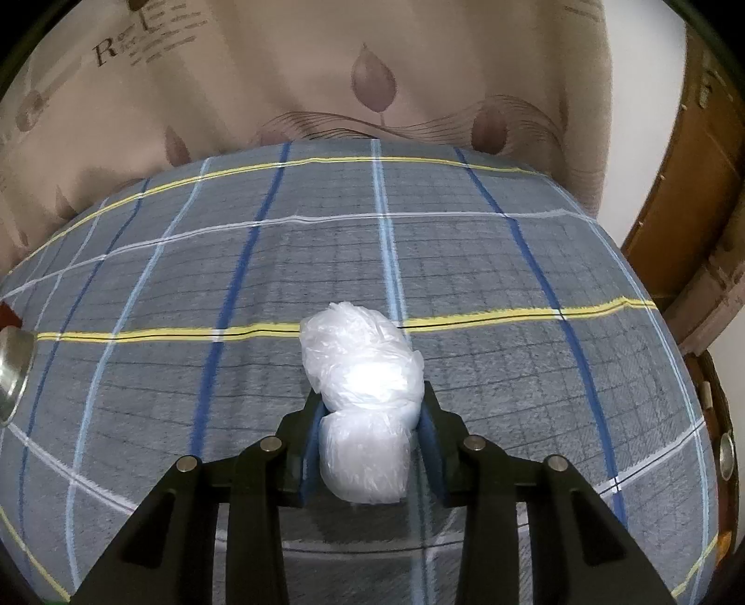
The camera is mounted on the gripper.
What would you say the width of the white plastic bag located at (361, 362) is? Use millimetres. Leave out the unit.
Answer:
33
